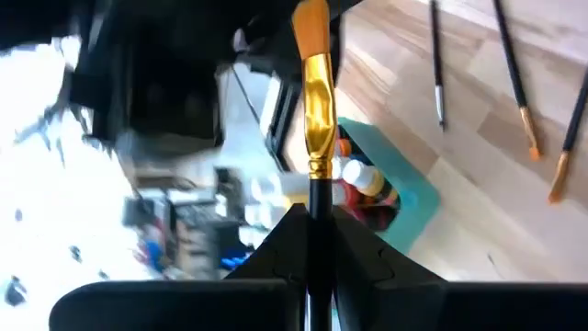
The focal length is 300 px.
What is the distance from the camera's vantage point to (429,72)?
35.3cm

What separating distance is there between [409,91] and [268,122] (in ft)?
1.55

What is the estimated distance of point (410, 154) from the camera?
0.38 metres

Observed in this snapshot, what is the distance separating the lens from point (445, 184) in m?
0.34

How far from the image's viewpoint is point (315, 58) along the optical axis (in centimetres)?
9.1

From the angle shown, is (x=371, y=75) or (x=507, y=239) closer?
(x=507, y=239)

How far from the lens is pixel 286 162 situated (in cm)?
74.2

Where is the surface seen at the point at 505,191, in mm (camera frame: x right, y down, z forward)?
(196, 22, 276)

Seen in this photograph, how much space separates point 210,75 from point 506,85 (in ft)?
0.89

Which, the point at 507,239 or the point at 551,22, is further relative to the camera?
the point at 507,239

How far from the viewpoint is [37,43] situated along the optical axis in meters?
0.15

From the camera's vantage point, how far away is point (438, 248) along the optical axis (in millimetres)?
346

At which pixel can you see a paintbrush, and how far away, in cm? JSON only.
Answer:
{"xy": [316, 119], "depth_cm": 9.1}

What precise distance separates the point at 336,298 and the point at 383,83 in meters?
0.39

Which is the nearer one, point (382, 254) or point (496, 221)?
point (382, 254)

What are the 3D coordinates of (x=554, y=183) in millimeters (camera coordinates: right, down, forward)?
(211, 13, 240)

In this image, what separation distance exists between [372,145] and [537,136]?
0.17 meters

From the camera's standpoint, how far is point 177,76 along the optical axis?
13.7 cm
